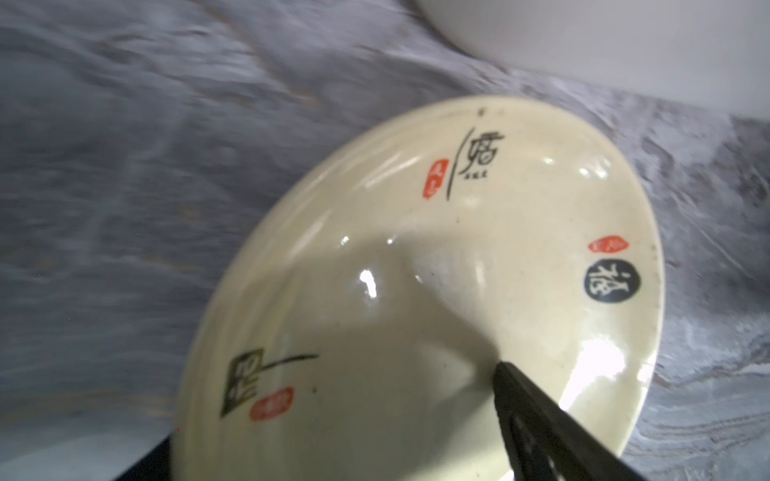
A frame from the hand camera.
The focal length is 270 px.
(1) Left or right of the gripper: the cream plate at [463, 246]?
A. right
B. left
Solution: A. right
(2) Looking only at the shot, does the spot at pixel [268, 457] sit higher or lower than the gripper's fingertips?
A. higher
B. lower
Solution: B. lower
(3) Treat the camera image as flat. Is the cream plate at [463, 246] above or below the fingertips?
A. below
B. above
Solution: B. above
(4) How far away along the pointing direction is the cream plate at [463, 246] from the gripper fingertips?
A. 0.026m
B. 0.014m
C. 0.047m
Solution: B. 0.014m
